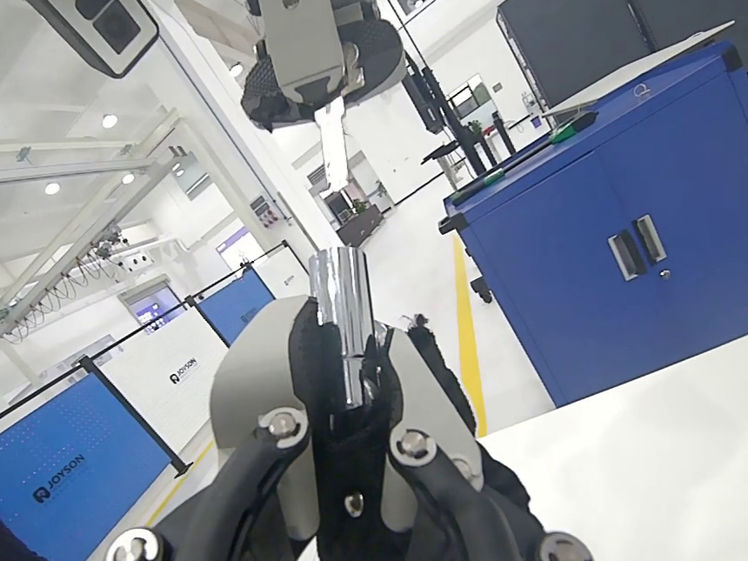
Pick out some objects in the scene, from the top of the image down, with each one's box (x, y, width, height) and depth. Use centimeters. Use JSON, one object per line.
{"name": "white board", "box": [253, 248, 57, 51], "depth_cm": 611.8}
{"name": "blue barrier panel", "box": [199, 269, 75, 76], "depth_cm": 478.0}
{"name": "white board", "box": [102, 311, 125, 140], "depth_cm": 368.9}

